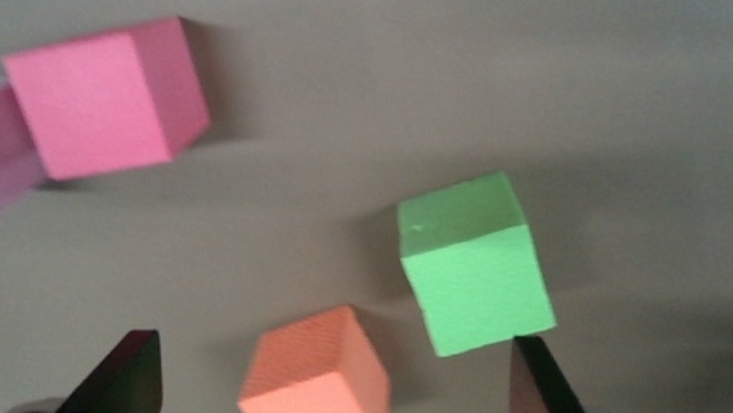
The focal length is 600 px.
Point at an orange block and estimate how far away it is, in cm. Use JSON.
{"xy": [313, 401], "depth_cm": 31.1}
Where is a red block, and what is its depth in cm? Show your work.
Pixel: (112, 102)
Endpoints: (28, 122), (196, 81)
Apparent span = sqrt((196 - 28)^2 + (122 - 81)^2) = 173 px
Actual span ≈ 7.9 cm
Distance = focal length * actual span / apparent span = 600 * 7.9 / 173 = 27.4 cm
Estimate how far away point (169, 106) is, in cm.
27.5
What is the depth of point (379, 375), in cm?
35.9
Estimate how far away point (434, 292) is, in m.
0.28
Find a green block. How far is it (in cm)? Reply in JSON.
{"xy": [466, 240], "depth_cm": 27.5}
